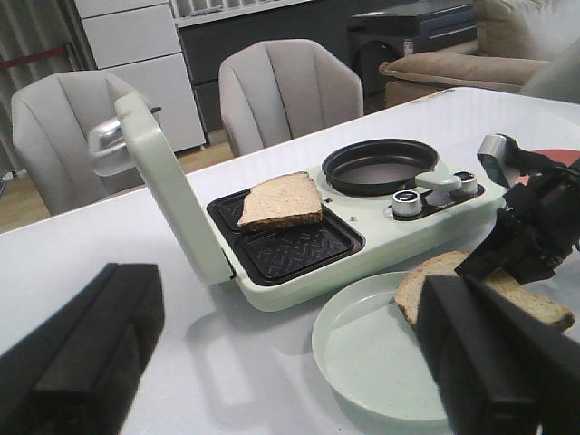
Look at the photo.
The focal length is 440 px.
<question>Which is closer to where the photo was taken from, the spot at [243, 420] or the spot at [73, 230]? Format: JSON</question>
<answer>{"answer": "spot at [243, 420]"}</answer>
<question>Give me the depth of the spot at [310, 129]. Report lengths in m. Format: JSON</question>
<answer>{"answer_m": 1.514}</answer>
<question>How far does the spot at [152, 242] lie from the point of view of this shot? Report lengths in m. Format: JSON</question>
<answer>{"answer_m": 0.700}</answer>
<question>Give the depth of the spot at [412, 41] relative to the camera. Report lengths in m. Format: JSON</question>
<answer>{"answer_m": 2.047}</answer>
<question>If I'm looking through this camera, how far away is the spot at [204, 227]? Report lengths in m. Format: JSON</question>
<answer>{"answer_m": 0.380}</answer>
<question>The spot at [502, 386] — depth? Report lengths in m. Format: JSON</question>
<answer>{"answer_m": 0.074}</answer>
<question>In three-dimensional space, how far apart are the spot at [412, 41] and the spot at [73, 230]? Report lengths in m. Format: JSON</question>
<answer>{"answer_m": 1.752}</answer>
